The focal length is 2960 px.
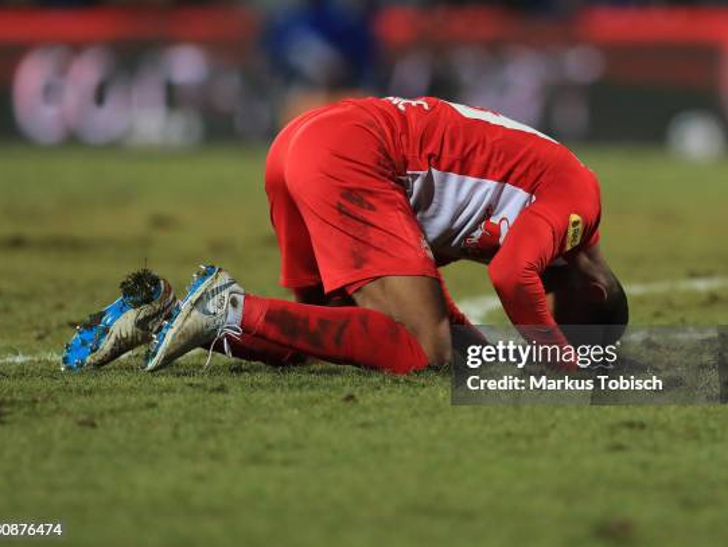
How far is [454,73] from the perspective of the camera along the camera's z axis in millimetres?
42089

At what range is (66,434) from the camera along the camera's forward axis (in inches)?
329

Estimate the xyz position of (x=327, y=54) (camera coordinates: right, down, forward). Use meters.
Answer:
(-0.53, -3.17, 42.88)

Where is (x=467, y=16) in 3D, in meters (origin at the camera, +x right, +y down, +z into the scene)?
(1.50, -3.71, 42.81)

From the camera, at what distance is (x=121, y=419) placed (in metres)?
8.74

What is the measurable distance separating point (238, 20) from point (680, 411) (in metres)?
34.9

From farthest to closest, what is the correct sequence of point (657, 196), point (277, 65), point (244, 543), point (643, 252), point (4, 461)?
point (277, 65), point (657, 196), point (643, 252), point (4, 461), point (244, 543)

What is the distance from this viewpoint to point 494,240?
418 inches

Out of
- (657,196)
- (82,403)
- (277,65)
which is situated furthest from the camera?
(277,65)

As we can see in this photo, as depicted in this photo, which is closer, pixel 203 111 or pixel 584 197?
pixel 584 197

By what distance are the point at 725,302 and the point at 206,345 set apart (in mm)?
5342

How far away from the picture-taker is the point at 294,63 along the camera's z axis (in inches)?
1672

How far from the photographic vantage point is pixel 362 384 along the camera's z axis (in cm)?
987

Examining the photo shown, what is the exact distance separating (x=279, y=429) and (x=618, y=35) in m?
34.0

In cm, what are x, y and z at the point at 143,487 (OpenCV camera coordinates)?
(-54, 52, 728)

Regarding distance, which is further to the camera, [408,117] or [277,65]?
[277,65]

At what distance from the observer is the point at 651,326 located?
1287cm

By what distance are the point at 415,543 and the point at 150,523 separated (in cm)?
67

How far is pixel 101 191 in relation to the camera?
97.4 ft

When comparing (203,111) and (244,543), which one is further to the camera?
(203,111)

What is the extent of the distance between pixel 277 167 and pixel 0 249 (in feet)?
32.0

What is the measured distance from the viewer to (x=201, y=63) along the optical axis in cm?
4332

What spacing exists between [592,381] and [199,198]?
64.0 feet
